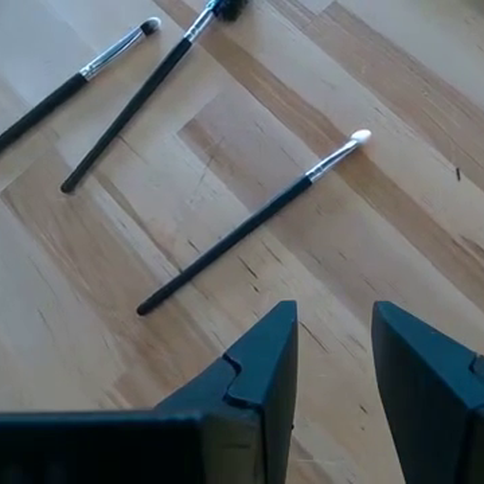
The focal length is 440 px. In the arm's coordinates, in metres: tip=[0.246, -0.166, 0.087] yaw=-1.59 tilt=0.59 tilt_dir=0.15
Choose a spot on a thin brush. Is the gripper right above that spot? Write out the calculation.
Thin brush: at (296, 188)
Where the gripper would land: (344, 329)
Gap right in the picture: about -0.022 m
Gap up in the picture: about 0.070 m
Picture right, in the arm's axes = (cos(yaw), sin(yaw)) = (cos(-1.59), sin(-1.59)) = (-0.019, -1.000)
Picture up, in the arm's axes = (-sin(yaw), cos(yaw)) = (1.000, -0.019)
Move = gap right * picture right + gap up * picture up = -0.022 * (-0.019, -1.000) + 0.070 * (1.000, -0.019) = (0.070, 0.021) m
Target = tip + move = (0.246, -0.166) + (0.070, 0.021) = (0.316, -0.145) m
Distance to move = sqrt(0.070^2 + 0.021^2) = 0.073 m
Lined up (within 0.02 m)? 0.073 >= 0.02, so no
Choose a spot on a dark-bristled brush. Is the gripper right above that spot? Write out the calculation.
Dark-bristled brush: at (78, 81)
Where the gripper would land: (344, 329)
Gap right in the picture: about -0.142 m
Gap up in the picture: about 0.132 m
Picture right, in the arm's axes = (cos(yaw), sin(yaw)) = (cos(-1.59), sin(-1.59)) = (-0.019, -1.000)
Picture up, in the arm's axes = (-sin(yaw), cos(yaw)) = (1.000, -0.019)
Move = gap right * picture right + gap up * picture up = -0.142 * (-0.019, -1.000) + 0.132 * (1.000, -0.019) = (0.135, 0.139) m
Target = tip + move = (0.246, -0.166) + (0.135, 0.139) = (0.381, -0.027) m
Distance to move = sqrt(0.135^2 + 0.139^2) = 0.194 m
Lined up (within 0.02 m)? 0.194 >= 0.02, so no
